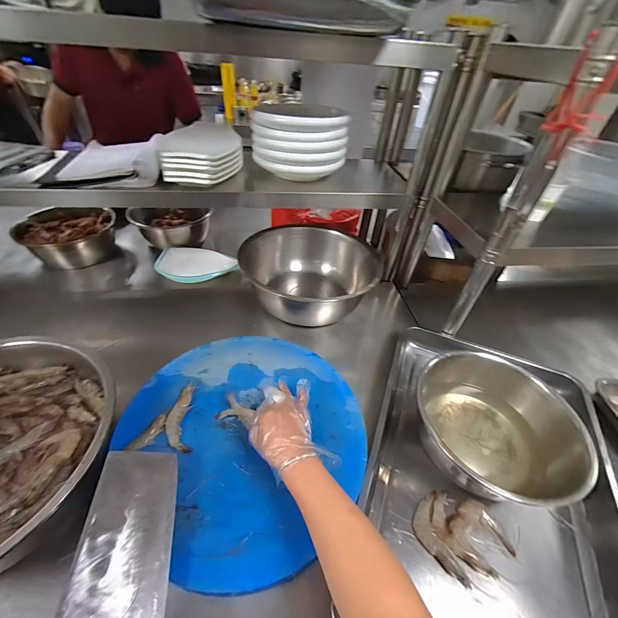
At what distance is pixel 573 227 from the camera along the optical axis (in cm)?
113.6

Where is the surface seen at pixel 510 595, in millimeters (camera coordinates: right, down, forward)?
(287, 411, 428)

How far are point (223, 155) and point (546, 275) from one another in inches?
48.36

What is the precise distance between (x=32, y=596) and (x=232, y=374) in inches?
15.61

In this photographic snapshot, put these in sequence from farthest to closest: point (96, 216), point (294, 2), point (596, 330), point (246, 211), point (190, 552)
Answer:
point (246, 211)
point (96, 216)
point (596, 330)
point (294, 2)
point (190, 552)

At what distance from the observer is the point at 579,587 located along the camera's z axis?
446mm

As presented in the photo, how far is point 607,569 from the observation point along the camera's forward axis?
0.452 m

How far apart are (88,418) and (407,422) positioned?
587 mm

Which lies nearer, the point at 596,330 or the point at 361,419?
the point at 361,419

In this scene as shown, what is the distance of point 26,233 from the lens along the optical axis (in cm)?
84.0

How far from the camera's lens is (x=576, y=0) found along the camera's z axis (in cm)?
73.2

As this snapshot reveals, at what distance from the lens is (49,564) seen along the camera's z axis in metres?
0.406

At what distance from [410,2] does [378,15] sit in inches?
2.05

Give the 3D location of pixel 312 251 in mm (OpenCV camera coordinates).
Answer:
(7, -171, 903)

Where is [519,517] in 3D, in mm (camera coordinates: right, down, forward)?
(348, 346, 499)

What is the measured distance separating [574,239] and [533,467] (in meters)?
0.998

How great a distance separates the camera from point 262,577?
377 mm

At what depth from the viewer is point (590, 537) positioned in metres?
0.491

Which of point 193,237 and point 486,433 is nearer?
point 486,433

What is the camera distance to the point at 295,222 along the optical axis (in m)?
1.058

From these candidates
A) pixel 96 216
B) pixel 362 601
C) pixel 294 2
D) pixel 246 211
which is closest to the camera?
pixel 362 601

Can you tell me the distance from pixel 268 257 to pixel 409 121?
613mm

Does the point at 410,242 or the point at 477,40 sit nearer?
the point at 477,40
